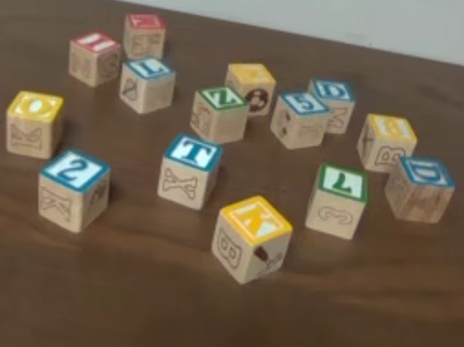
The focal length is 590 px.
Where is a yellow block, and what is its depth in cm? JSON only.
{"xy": [35, 106], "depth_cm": 37.7}
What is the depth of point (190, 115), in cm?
45.0
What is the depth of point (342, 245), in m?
0.35
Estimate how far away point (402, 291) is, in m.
0.33
